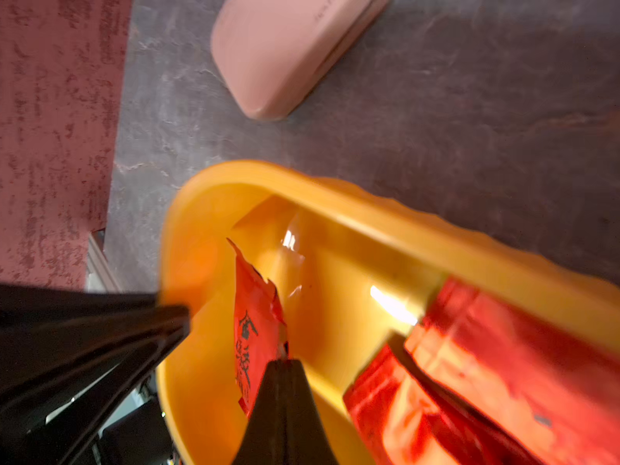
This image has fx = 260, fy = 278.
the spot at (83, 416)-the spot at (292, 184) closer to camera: The spot at (292, 184)
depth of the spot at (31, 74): 0.26 meters
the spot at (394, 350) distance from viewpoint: 0.13 meters
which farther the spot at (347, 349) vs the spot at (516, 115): The spot at (347, 349)
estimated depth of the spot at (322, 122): 0.16 meters
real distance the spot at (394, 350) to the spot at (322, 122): 0.12 meters
